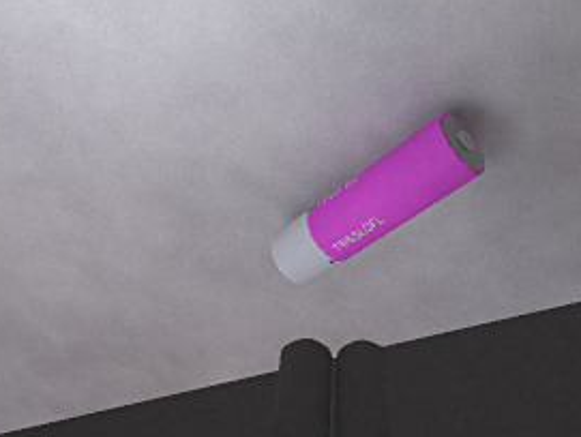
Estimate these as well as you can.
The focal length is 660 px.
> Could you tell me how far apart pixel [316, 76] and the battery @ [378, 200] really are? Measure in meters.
0.036 metres
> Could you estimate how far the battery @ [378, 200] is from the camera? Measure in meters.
0.171 metres
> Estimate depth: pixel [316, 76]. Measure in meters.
0.172 metres
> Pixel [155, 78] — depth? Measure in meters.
0.184 metres
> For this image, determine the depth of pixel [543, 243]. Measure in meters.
0.190 metres
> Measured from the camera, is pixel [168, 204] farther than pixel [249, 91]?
yes
